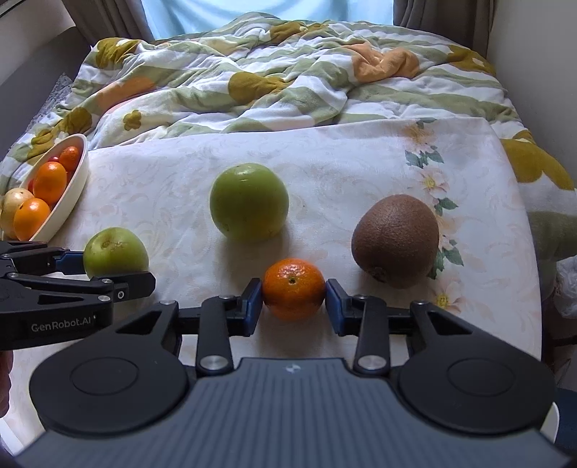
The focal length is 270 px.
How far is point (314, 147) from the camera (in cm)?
23.5
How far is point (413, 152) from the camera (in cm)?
21.5
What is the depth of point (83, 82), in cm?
72.4
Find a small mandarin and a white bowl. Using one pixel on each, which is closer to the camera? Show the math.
Small mandarin: at (293, 288), depth ≈ 12.3 cm
White bowl: at (72, 202), depth ≈ 22.5 cm
Compare the depths: 12.3 < 22.5
Closer to the camera: small mandarin
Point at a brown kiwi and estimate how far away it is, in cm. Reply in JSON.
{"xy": [395, 239], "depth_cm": 13.7}
